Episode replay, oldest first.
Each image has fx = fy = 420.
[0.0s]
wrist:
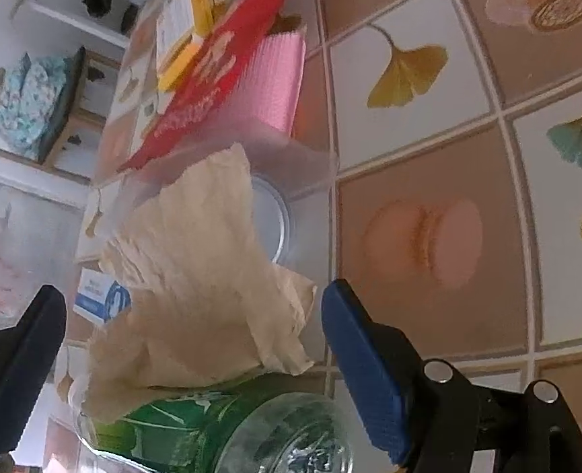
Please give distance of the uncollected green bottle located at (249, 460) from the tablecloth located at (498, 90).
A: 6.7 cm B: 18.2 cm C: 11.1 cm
B
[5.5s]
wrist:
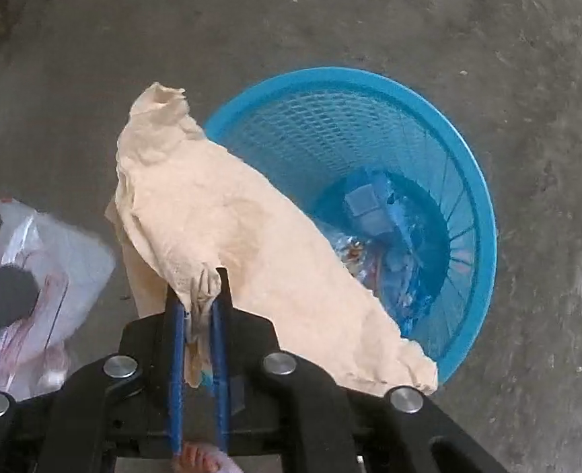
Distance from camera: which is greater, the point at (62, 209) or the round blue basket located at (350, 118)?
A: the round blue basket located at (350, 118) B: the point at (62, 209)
B
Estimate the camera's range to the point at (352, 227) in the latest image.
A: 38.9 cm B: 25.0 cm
A
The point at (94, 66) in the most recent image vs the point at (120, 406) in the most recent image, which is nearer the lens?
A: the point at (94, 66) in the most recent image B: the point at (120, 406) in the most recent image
B
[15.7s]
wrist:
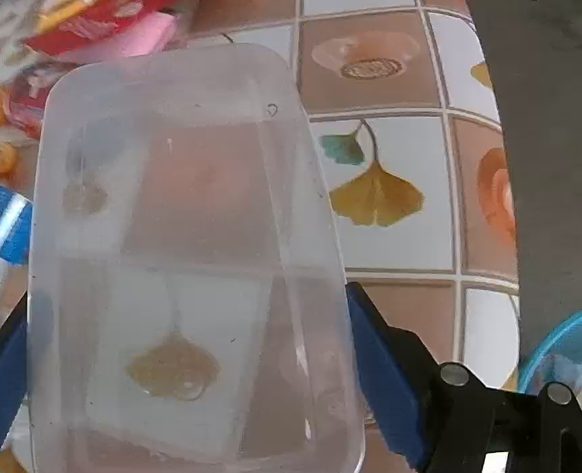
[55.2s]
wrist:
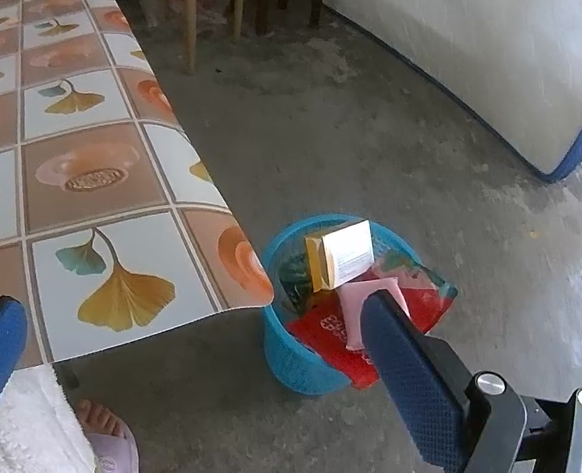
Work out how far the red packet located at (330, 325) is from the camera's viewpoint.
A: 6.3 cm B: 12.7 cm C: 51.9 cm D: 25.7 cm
C
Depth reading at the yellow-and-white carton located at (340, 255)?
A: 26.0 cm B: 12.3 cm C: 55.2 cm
C
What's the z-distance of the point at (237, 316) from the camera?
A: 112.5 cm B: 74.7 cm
B
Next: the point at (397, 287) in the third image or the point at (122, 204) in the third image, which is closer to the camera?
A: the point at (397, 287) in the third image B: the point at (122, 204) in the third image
B
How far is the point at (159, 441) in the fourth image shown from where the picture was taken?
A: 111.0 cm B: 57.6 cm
B
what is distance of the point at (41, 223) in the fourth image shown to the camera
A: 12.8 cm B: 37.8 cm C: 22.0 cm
C
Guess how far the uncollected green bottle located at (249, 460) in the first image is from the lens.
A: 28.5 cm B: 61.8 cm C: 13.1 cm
C
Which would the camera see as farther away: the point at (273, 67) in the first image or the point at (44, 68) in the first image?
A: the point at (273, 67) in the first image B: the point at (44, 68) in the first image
B
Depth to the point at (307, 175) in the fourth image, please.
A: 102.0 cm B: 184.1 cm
A
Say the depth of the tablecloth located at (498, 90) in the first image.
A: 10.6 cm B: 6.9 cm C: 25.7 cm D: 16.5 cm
D
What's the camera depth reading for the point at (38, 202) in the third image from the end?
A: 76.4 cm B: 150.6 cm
A
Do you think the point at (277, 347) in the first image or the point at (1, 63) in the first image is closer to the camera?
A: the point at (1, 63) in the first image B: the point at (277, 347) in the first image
B
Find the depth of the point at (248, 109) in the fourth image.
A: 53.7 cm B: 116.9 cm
B
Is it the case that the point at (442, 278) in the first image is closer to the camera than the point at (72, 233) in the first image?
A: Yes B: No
A
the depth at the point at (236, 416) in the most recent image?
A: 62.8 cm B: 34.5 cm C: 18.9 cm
A
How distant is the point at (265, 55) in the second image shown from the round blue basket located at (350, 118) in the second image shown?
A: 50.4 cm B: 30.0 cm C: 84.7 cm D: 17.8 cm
B
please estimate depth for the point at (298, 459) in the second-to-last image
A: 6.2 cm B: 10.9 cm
B
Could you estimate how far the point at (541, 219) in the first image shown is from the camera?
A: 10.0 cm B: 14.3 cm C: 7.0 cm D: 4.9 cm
B
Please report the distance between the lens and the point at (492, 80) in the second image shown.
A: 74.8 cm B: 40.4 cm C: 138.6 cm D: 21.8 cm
B
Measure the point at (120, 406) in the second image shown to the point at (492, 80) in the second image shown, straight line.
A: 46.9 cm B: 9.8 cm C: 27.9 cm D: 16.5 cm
A
